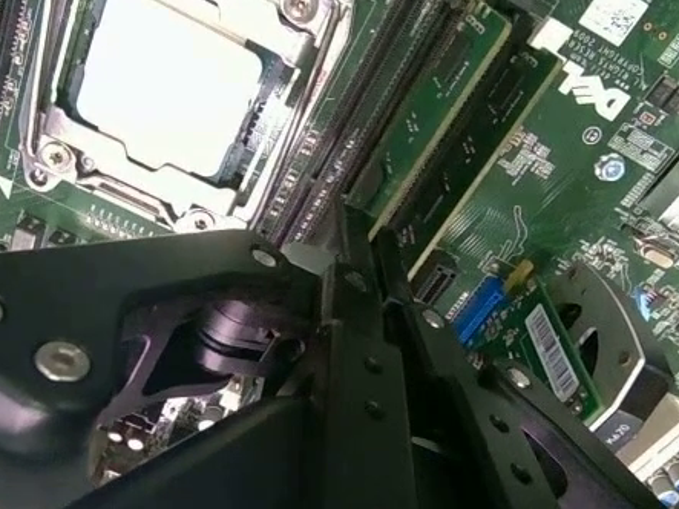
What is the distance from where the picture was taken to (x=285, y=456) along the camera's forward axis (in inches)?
3.10

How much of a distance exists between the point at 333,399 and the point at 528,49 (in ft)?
0.347

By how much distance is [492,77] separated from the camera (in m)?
0.159

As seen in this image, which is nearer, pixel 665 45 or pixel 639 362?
pixel 639 362

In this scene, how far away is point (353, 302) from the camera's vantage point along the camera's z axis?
0.403ft

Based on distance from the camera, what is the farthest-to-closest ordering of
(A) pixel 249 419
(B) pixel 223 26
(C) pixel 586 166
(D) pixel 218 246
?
1. (C) pixel 586 166
2. (B) pixel 223 26
3. (D) pixel 218 246
4. (A) pixel 249 419

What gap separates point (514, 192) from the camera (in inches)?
7.20

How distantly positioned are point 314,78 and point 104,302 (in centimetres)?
10.1

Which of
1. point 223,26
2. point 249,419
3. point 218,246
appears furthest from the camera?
point 223,26

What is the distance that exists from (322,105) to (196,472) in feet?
0.395

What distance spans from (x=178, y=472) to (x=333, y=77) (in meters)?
0.122

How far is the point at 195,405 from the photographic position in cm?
22.9

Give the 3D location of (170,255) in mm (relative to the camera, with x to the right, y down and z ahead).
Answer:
(-29, 0, 102)

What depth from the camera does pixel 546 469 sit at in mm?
109

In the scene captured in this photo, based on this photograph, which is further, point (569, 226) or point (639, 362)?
point (569, 226)

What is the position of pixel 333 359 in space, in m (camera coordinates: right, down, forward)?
(-0.001, 0.016, 0.093)

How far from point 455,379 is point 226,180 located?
9.9 cm

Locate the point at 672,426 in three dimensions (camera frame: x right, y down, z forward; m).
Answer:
(0.112, 0.058, 0.206)

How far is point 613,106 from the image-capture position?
16.9 cm

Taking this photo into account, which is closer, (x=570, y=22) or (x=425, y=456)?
(x=425, y=456)

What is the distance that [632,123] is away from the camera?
17.2 centimetres

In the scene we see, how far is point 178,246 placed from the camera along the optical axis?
0.106 meters

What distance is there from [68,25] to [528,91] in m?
0.118
